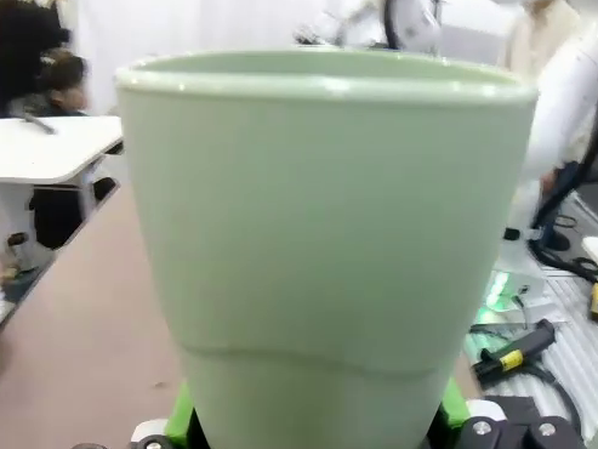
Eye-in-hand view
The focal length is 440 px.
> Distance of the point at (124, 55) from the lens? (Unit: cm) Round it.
244 cm
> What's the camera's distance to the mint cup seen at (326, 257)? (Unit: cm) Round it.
6 cm
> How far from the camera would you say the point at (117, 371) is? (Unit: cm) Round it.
44 cm
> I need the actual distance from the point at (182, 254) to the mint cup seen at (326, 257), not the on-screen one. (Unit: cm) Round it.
2 cm
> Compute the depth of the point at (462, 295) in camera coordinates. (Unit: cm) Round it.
7 cm
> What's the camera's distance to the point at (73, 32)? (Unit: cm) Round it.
222 cm
